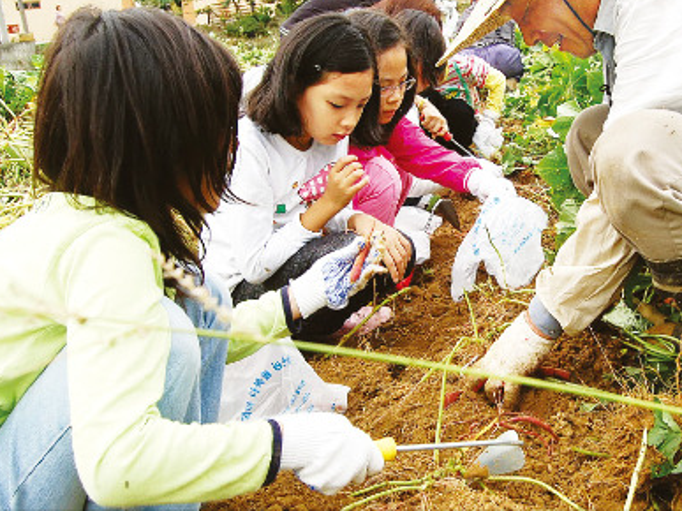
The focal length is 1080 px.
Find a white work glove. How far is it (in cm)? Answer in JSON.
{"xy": [326, 450], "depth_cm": 148.4}
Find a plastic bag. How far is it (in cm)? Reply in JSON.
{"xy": [277, 386], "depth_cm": 196.5}
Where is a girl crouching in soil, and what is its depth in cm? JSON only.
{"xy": [303, 171], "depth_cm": 238.4}
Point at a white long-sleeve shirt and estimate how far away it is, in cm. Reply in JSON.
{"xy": [265, 207], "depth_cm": 227.1}
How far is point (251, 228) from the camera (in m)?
2.232
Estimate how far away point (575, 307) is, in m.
1.851
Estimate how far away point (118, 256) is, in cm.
141.3
